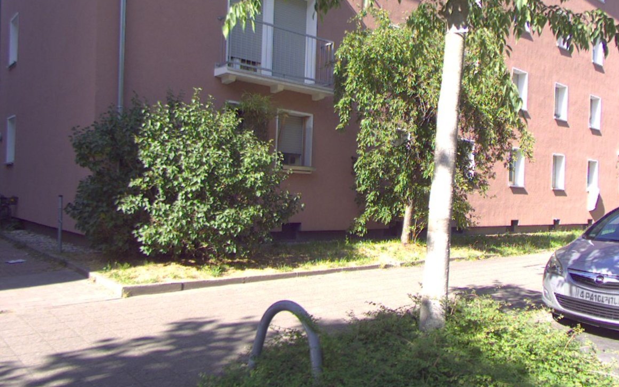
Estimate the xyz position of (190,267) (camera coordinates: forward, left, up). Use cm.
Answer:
(834, 184, -112)

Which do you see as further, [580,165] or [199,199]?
[580,165]

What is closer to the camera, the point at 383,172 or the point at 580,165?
the point at 383,172

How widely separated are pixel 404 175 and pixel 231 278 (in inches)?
212

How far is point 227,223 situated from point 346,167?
6.11 m

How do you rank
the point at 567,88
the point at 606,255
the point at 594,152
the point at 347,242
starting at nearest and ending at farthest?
the point at 606,255 < the point at 347,242 < the point at 567,88 < the point at 594,152

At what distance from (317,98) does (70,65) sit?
18.1ft

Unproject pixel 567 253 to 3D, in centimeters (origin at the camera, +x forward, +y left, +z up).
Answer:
(616, -305, -68)

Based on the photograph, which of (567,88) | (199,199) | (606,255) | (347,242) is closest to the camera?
(606,255)

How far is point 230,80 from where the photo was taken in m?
11.5

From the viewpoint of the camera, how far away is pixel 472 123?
13.2 meters

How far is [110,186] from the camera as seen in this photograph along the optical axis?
842 cm

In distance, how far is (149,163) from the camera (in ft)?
27.4

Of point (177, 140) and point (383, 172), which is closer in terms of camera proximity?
point (177, 140)

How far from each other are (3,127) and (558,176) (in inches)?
805

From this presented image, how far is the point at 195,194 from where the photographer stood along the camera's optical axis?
991cm

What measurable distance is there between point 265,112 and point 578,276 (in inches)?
294

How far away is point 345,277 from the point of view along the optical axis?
341 inches

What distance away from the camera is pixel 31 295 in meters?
6.72

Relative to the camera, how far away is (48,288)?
7.06m

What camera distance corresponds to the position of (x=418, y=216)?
1370 cm

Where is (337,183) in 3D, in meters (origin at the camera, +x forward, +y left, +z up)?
(13.60, -0.73, 0.23)

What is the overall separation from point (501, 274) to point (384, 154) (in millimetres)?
4193
